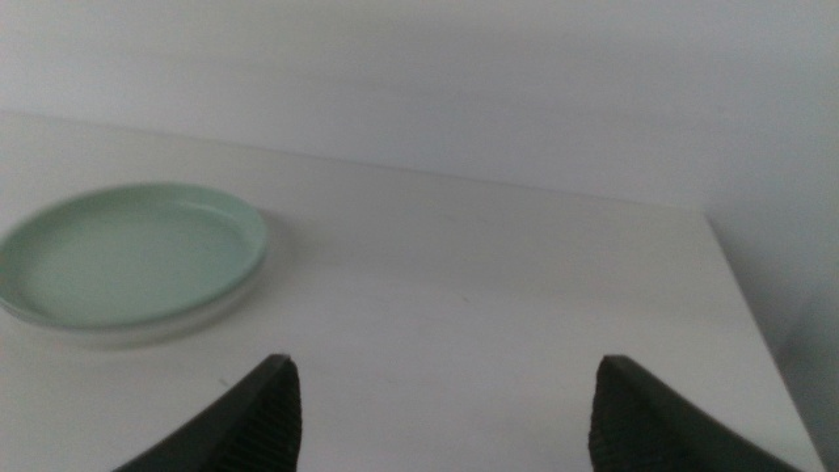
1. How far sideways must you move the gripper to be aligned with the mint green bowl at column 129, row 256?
The left/right displacement of the mint green bowl at column 129, row 256 relative to the tool tip is 225 millimeters left.
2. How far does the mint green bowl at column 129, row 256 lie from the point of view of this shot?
The scene depth at the mint green bowl at column 129, row 256 is 446 millimeters.
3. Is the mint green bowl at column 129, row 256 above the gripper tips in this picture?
Yes.
